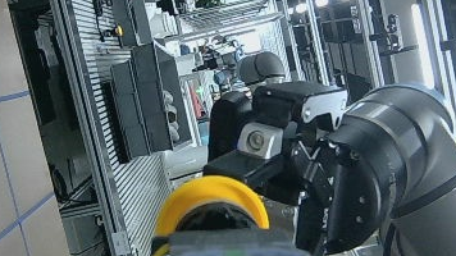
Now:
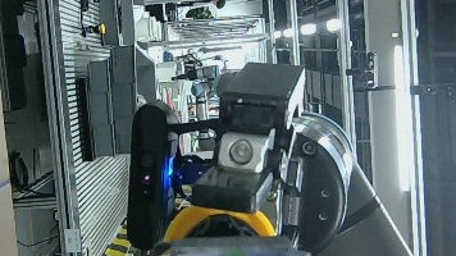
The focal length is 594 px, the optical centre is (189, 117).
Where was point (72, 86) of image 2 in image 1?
[98, 91]
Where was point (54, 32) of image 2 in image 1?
[73, 41]
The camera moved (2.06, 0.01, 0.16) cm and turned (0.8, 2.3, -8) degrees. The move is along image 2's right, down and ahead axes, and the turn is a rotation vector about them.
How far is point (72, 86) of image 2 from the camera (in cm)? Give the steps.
Same point in image 1: (98, 91)
Lens distortion: small
Corrected for the turn = (98, 91) rotated by (-0.8, -2.3, 8) degrees = (78, 85)
Parallax in x = 78 - 72 = 6 px, too small to triangulate
Depth: about 204.9 cm
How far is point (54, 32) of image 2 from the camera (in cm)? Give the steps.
Same point in image 1: (73, 41)
Lens distortion: small
Corrected for the turn = (73, 41) rotated by (-0.8, -2.3, 8) degrees = (60, 32)
Parallax in x = 60 - 54 = 6 px, too small to triangulate
Depth: about 196.0 cm
